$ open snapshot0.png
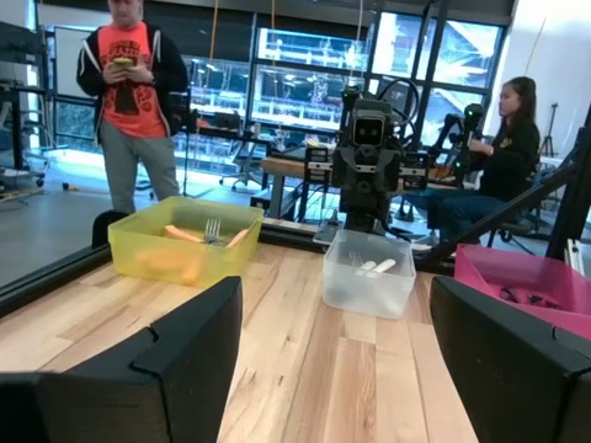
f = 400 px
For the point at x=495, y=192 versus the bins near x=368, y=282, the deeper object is the point at x=495, y=192.
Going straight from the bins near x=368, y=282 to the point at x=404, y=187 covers 6in.
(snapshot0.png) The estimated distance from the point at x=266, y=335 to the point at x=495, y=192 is 89in.
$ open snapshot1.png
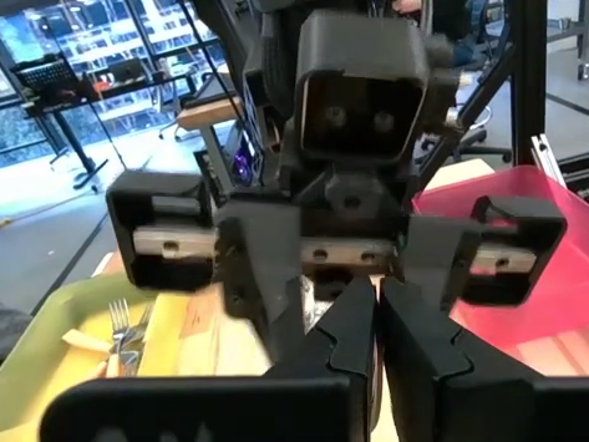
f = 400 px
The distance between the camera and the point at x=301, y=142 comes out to 6in.
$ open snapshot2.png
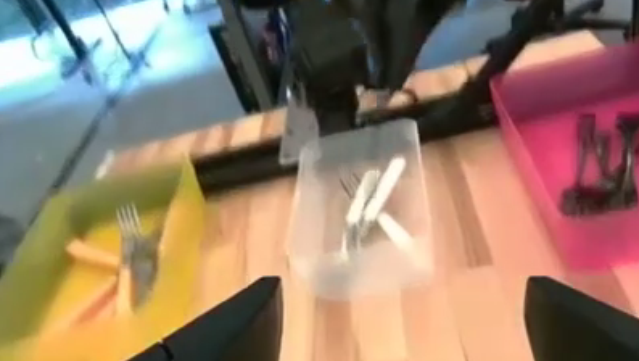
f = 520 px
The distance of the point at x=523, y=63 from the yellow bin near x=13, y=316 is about 27in.
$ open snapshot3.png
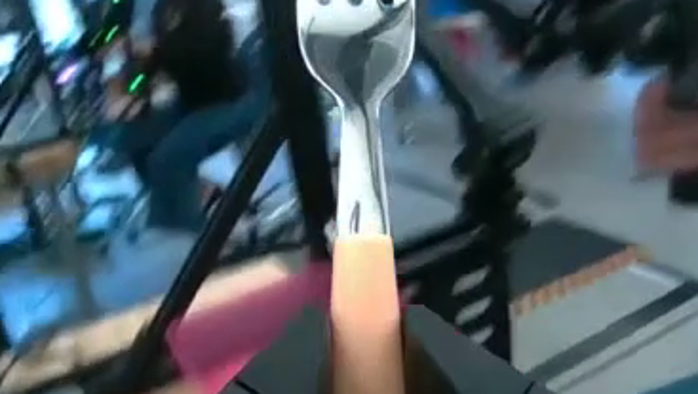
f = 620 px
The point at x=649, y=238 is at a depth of 94in.
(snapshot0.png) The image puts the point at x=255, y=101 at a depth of 170in.
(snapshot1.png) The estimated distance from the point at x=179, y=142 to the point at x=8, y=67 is 67in.
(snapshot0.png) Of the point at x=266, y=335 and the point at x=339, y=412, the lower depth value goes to the point at x=339, y=412.
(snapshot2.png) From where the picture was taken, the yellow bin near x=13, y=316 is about 21in away.
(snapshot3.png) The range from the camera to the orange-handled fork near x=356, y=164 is 4in.
